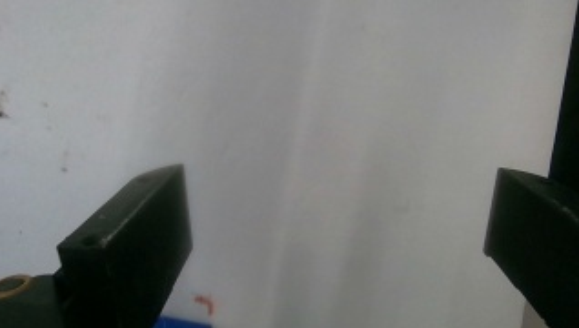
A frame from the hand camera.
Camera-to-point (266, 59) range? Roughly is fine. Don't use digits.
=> Eighteen centimetres
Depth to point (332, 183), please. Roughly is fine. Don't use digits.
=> Eighteen centimetres
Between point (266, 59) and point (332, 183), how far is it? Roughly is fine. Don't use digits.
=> Six centimetres
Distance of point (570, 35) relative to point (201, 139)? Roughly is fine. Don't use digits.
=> Seventeen centimetres
